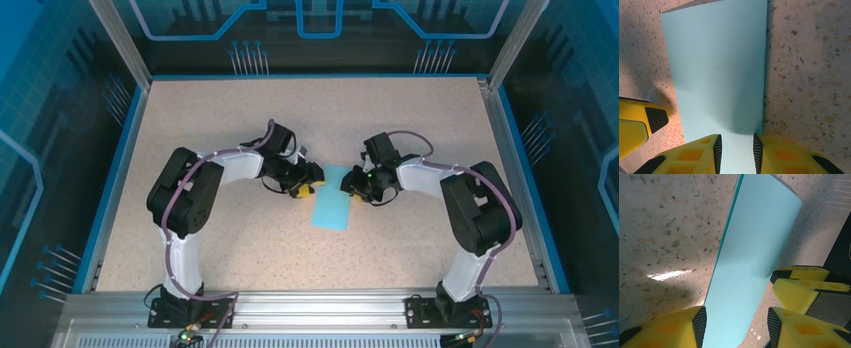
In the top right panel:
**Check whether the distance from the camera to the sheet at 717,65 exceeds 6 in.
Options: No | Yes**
No

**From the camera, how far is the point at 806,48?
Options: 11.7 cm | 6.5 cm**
6.5 cm

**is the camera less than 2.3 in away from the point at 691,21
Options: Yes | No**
No

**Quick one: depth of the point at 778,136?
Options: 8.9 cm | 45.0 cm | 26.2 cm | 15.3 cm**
8.9 cm

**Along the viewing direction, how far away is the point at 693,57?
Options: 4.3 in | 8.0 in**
4.3 in

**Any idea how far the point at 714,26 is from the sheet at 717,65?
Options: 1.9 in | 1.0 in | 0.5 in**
1.0 in

